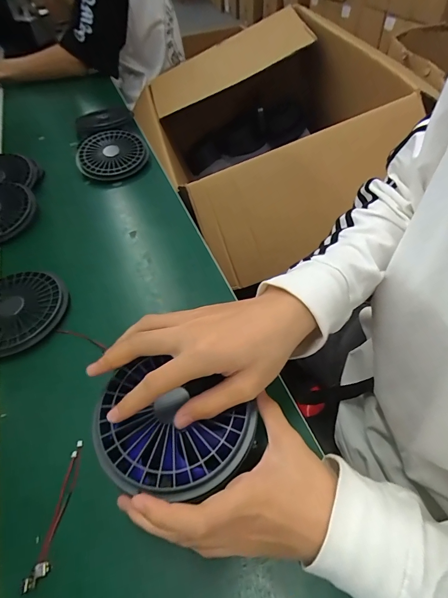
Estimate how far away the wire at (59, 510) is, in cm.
30.1
